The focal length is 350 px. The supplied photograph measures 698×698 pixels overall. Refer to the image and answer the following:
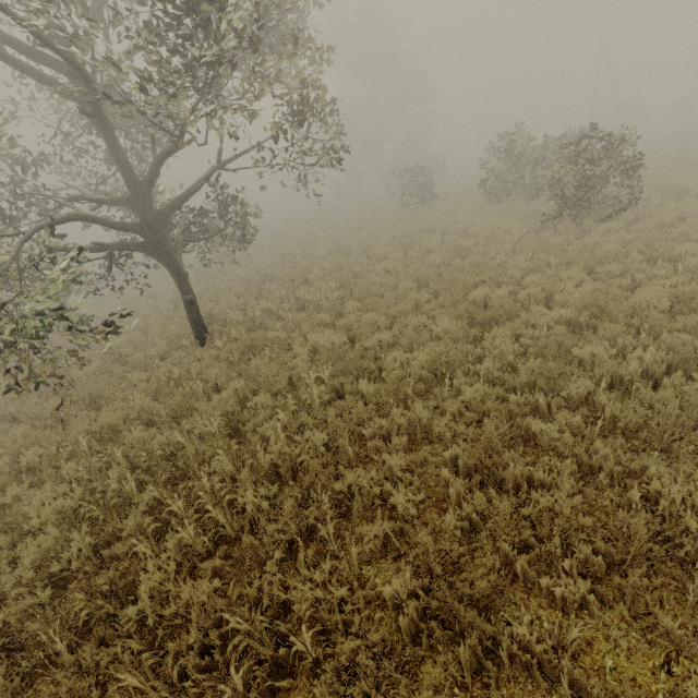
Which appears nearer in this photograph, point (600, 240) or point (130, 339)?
point (600, 240)

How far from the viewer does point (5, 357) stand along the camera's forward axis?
6.28 m

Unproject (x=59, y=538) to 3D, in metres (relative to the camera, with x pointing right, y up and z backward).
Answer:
(-3.77, -2.47, -4.55)

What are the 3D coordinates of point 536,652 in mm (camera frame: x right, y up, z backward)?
(1461, -2373, -2727)

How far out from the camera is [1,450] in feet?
23.0

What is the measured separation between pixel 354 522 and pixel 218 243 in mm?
12356

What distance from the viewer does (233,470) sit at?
17.0 ft

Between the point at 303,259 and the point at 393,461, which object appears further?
the point at 303,259

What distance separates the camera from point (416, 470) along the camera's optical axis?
4.51 metres

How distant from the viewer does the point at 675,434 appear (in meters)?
4.11

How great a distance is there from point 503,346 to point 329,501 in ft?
12.5

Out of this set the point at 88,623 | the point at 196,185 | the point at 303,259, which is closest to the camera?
the point at 88,623

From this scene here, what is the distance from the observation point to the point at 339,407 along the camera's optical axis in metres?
5.92

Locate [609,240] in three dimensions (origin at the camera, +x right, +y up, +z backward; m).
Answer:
(6.91, 2.88, -9.27)

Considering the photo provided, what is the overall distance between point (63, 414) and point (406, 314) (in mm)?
8367

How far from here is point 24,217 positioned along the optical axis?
9.77 metres

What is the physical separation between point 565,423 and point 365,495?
9.15 ft

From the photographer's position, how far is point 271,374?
7160 millimetres

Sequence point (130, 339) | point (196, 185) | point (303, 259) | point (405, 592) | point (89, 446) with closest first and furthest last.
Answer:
point (405, 592) → point (89, 446) → point (196, 185) → point (130, 339) → point (303, 259)

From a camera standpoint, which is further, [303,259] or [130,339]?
[303,259]

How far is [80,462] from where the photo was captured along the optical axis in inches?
218

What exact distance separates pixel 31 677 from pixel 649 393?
25.8 ft

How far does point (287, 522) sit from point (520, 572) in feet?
8.33
